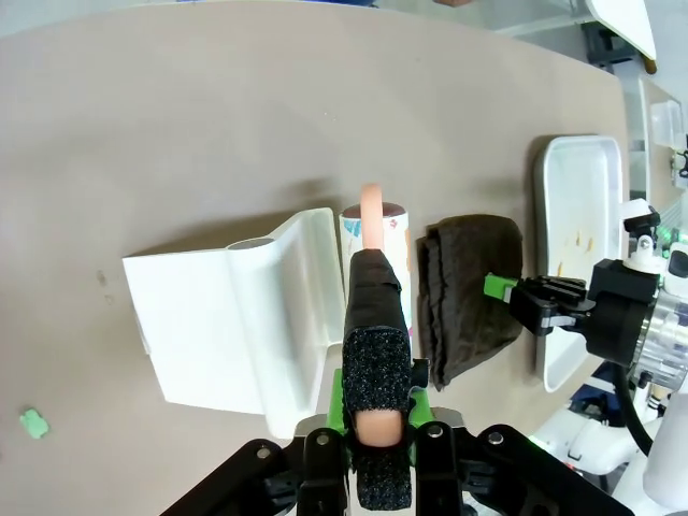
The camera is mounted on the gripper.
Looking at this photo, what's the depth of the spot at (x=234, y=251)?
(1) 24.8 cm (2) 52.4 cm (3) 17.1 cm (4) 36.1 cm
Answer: 3
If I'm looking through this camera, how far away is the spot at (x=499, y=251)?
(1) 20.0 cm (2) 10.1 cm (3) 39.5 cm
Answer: 3
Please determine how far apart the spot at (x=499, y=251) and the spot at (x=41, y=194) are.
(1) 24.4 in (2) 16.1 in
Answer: 2
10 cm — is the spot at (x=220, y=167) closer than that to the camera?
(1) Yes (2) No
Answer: 2
